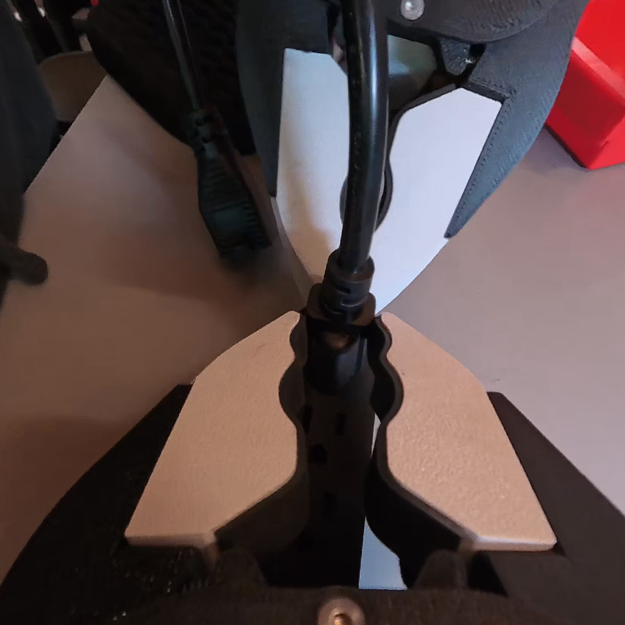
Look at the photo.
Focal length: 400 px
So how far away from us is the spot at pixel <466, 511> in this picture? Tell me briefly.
It's roughly 6.3 cm from the lens.
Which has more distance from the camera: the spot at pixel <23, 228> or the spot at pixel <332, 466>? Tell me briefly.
The spot at pixel <23, 228> sits farther back.
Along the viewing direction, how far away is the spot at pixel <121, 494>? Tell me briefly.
7.0 cm from the camera.
